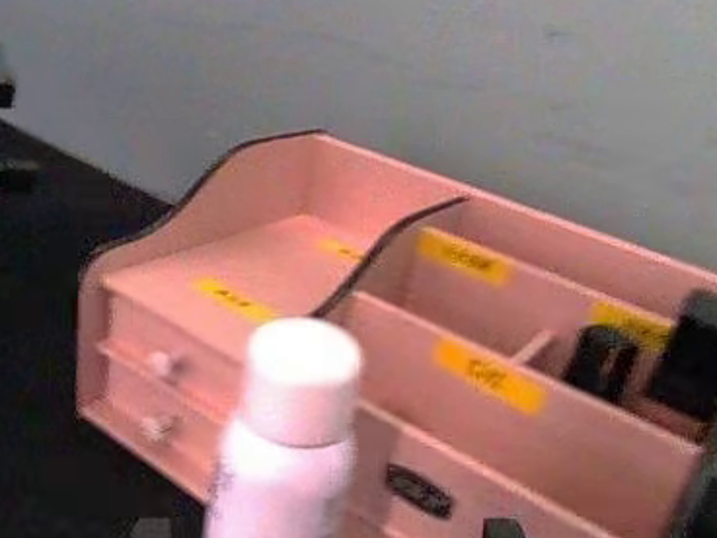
the depth at the spot at pixel (702,476)? [centimeters] Number only. -> 28.3
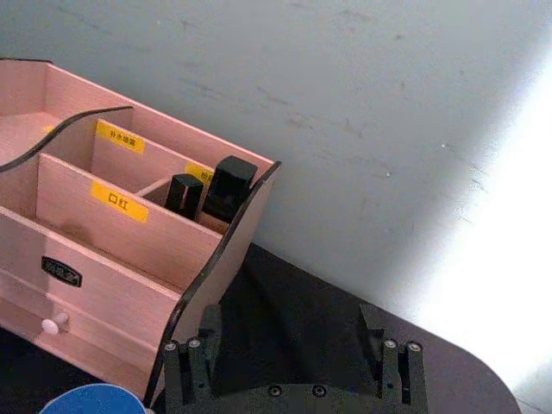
the depth at the spot at pixel (341,291)? [centimeters] Number only. -> 41.1
